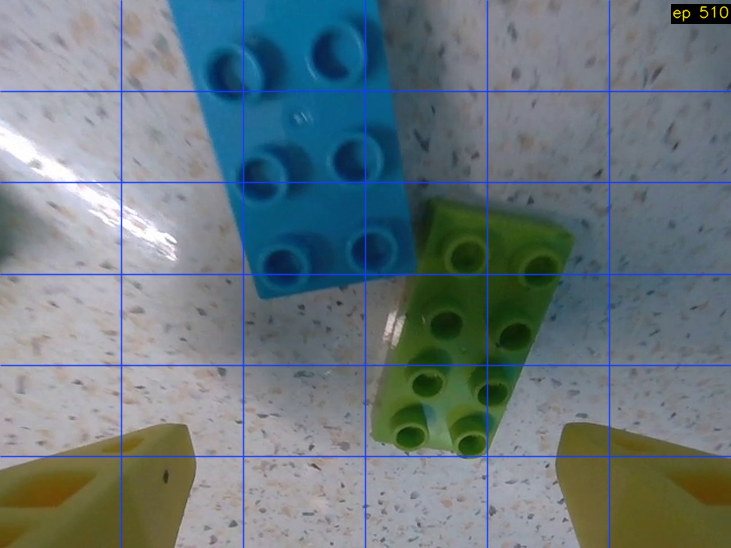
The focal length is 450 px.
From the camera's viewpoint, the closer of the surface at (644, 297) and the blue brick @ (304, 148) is the blue brick @ (304, 148).
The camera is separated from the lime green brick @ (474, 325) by ten centimetres.
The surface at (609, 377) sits twelve centimetres from the camera.
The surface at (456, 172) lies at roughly ten centimetres from the camera.
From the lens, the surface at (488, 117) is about nine centimetres away.
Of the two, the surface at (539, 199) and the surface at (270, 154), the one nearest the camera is the surface at (270, 154).
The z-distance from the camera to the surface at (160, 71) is nine centimetres.
